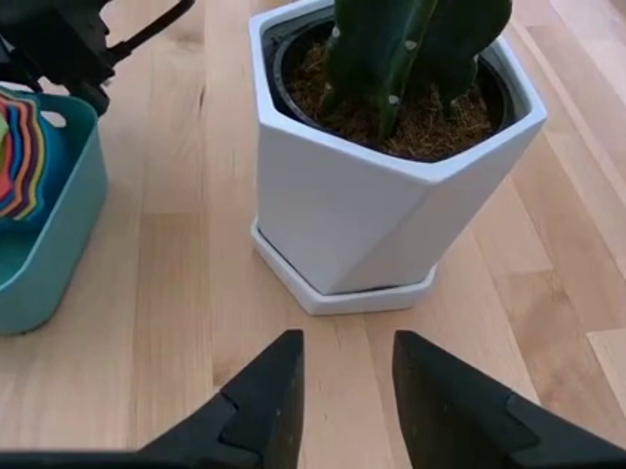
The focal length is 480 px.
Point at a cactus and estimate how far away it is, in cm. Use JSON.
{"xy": [404, 43], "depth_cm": 17.7}
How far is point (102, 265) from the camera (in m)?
0.314
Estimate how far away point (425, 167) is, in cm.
18.6
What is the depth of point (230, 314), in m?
0.300
